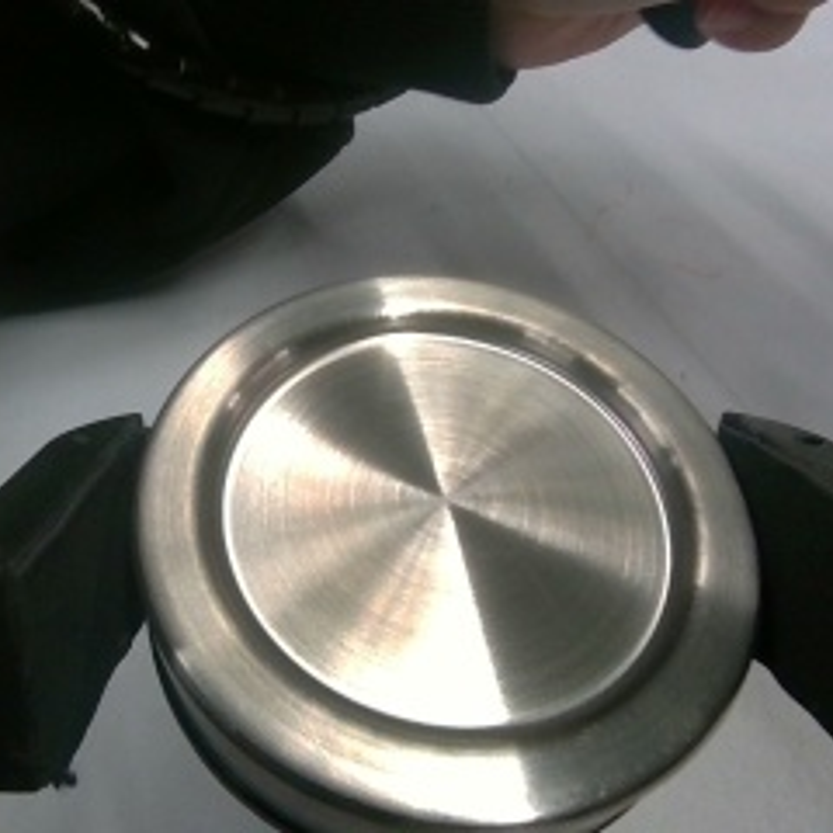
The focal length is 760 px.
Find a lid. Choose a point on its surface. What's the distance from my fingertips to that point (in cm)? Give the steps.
Where the fingertips would meet: pixel (419, 459), depth ~ 11.2 cm
Lid: pixel (449, 550), depth ~ 7.4 cm
Ahead = object depth - fingertip depth = 7.4 - 11.2 = -3.8 cm
Right of the fingertips ~ 0.0 cm
Down from the fingertips ~ 0.7 cm
Total distance = sqrt(ahead**2 + right**2 + down**2) = sqrt((-3.8)**2 + 0.0**2 + 0.7**2) = 3.9 cm
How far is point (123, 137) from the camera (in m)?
0.21
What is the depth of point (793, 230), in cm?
24.5
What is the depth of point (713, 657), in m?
0.07
